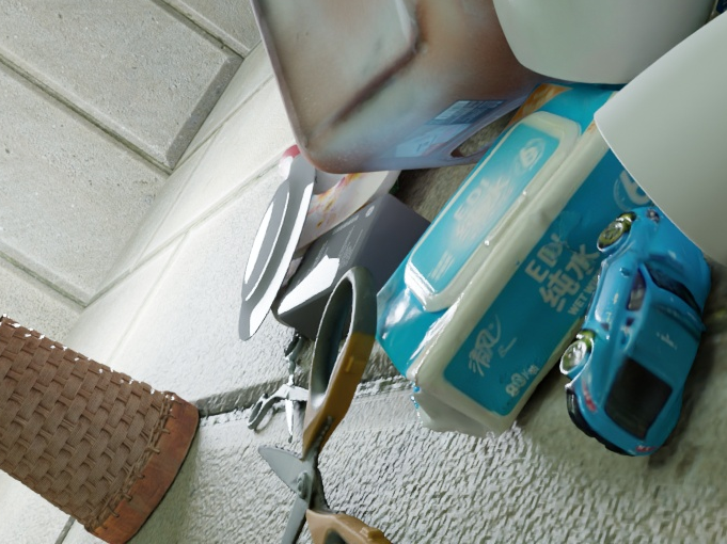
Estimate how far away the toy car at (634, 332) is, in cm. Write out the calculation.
Endpoints: (670, 221), (601, 444)
Actual size ~ 9.2 cm
Size in pixels = sqrt((670 - 601)**2 + (444 - 221)**2) = 233 px
Focal length ~ 980 px
Distance = focal length * actual size / size in pixels = 980 * 9.2 / 233 = 38.7 cm
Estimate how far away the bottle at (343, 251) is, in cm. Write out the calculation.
Endpoints: (275, 318), (416, 213)
Actual size ~ 13.8 cm
Size in pixels = sqrt((416 - 275)**2 + (318 - 213)**2) = 176 px
Distance = focal length * actual size / size in pixels = 980 * 13.8 / 176 = 76.8 cm
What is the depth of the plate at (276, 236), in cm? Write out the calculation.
Endpoints: (305, 159), (241, 338)
Actual size ~ 16.9 cm
Size in pixels = sqrt((305 - 241)**2 + (338 - 159)**2) = 190 px
Distance = focal length * actual size / size in pixels = 980 * 16.9 / 190 = 87.2 cm
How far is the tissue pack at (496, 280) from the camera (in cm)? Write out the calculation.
Endpoints: (615, 92), (403, 375)
Actual size ~ 18.3 cm
Size in pixels = sqrt((615 - 403)**2 + (375 - 92)**2) = 354 px
Distance = focal length * actual size / size in pixels = 980 * 18.3 / 354 = 50.7 cm
